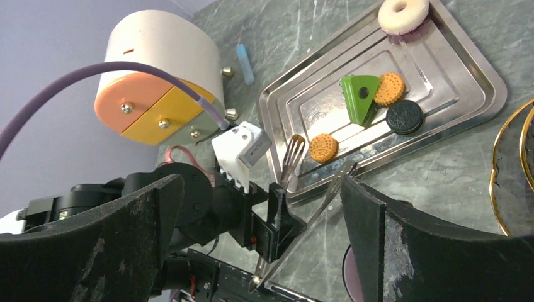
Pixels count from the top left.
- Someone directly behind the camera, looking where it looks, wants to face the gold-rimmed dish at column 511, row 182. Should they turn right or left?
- right
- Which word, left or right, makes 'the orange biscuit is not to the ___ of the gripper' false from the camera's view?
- right
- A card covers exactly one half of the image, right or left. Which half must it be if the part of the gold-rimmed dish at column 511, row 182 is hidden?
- right
